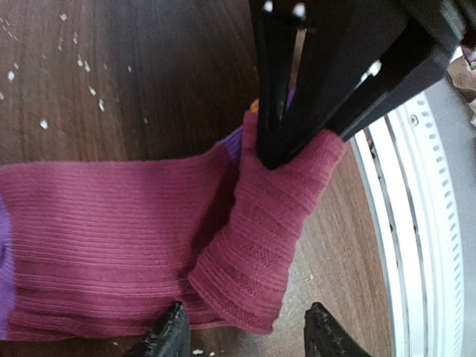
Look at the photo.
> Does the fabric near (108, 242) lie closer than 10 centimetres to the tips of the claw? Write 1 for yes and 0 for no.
1
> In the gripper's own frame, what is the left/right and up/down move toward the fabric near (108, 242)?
left by 5.7 centimetres / up by 2.9 centimetres
